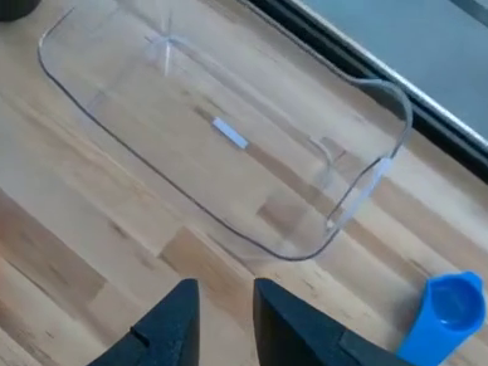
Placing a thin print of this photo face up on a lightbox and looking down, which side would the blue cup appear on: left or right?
right
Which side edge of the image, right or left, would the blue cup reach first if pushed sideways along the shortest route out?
right
